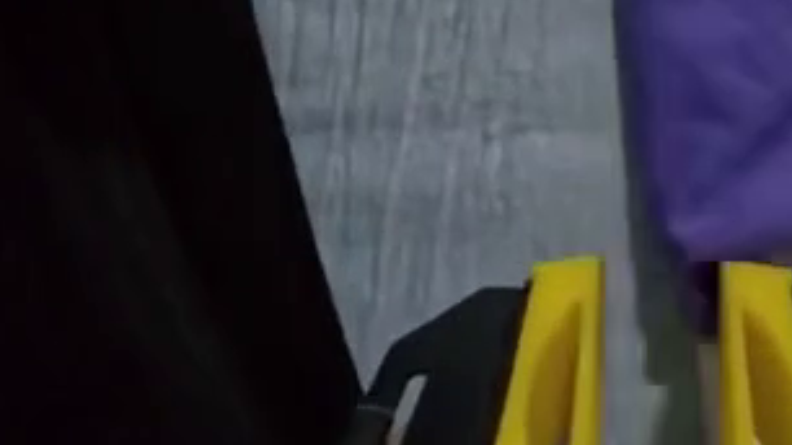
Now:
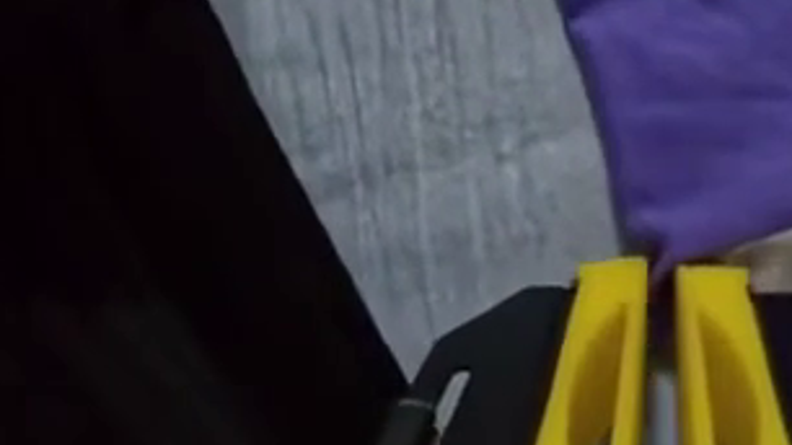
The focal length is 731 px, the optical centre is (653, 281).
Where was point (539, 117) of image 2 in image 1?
[533, 111]
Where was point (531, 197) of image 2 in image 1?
[508, 180]
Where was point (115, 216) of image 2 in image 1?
[113, 74]
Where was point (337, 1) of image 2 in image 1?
out of view
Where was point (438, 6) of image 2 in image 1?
out of view
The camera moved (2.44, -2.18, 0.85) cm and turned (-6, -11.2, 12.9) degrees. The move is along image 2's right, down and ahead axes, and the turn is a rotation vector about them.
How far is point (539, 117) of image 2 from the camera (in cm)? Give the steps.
In image 1: (533, 111)
Lens distortion: small
Corrected for the turn = (533, 111) rotated by (6, 11.2, -12.9) degrees = (631, 48)
Disparity in x = 631 - 539 = 92 px
Pixels from centre = 631 - 653 = -22 px
Depth = (focal length × move right - pixels from centre × move ahead) / disparity = (731 × 2.44 - (-22) × 0.85) / 92 = (1783.64 - (-18.7)) / 92 = 1802.34 / 92 = 19.6 cm
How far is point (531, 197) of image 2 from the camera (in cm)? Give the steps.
In image 1: (508, 180)
Lens distortion: small
Corrected for the turn = (508, 180) rotated by (6, 11.2, -12.9) degrees = (623, 123)
Disparity in x = 623 - 531 = 92 px
Pixels from centre = 623 - 653 = -30 px
Depth = (focal length × move right - pixels from centre × move ahead) / disparity = (731 × 2.44 - (-30) × 0.85) / 92 = (1783.64 - (-25.5)) / 92 = 1809.14 / 92 = 19.7 cm
